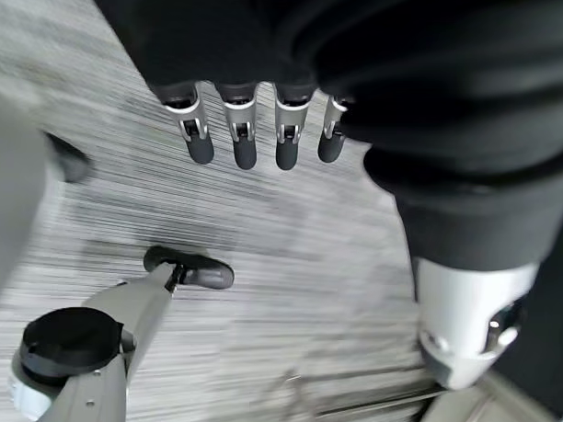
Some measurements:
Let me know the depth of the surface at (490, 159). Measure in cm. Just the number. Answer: 4.7
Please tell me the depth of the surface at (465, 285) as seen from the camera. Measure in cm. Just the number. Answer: 6.1
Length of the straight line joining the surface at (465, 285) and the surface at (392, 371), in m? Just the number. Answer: 1.356
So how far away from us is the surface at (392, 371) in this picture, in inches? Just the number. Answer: 46.0
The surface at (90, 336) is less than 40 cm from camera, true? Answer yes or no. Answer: Yes.
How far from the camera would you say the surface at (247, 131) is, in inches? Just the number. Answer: 6.8
